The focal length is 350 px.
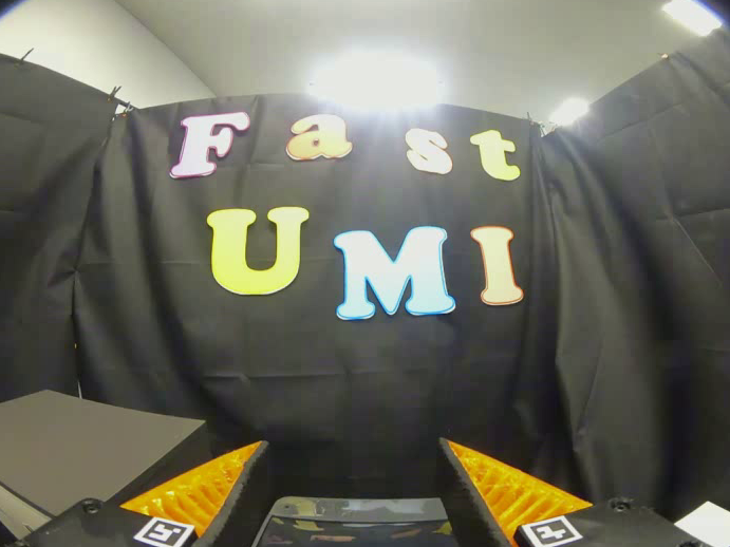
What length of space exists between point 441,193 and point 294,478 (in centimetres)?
119.9

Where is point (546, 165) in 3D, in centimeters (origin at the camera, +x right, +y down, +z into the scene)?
(74.3, -53.6, 123.0)

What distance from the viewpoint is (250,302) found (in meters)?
1.022

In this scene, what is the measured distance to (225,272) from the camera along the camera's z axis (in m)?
1.033

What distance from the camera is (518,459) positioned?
0.985 m

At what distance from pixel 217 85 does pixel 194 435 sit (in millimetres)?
3250

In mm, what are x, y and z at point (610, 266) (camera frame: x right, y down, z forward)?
(774, -51, 899)

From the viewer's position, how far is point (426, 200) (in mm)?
1157

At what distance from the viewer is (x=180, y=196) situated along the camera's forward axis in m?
1.051

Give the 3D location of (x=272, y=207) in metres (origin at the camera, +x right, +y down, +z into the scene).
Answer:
(-0.307, -0.259, 1.112)

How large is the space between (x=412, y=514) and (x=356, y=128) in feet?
4.425

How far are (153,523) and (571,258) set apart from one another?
1258 millimetres

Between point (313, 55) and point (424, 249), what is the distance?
232.0 centimetres

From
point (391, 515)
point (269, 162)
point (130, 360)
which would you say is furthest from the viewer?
point (269, 162)

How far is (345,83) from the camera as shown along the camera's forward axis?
255.9cm

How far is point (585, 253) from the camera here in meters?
0.996

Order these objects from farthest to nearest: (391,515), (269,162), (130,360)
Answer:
(269,162), (130,360), (391,515)

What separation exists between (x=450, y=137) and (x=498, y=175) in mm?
257

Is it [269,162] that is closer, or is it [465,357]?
[465,357]

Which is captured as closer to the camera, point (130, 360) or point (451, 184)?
point (130, 360)

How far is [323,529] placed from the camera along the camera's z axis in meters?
0.383

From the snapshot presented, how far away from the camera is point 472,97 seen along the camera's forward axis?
2550mm
